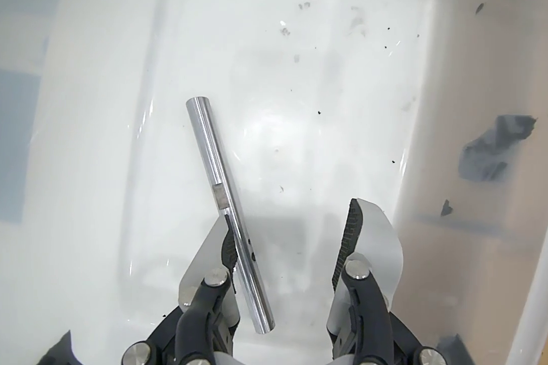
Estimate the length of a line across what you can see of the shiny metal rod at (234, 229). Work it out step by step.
Real span ~ 15.7 cm
Edge pixels: (195, 97), (266, 333)
Span in the image = sqrt((266 - 195)**2 + (333 - 97)**2) = 246 px
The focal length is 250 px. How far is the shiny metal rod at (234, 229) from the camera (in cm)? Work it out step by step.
Distance from the camera = focal length * real span / span in the image = 250 * 15.7 / 246 = 16.0 cm
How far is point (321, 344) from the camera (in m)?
0.170
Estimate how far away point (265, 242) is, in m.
0.161
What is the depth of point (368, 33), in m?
0.148
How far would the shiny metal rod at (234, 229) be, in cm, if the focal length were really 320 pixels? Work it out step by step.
Distance from the camera = focal length * real span / span in the image = 320 * 15.7 / 246 = 20.4 cm
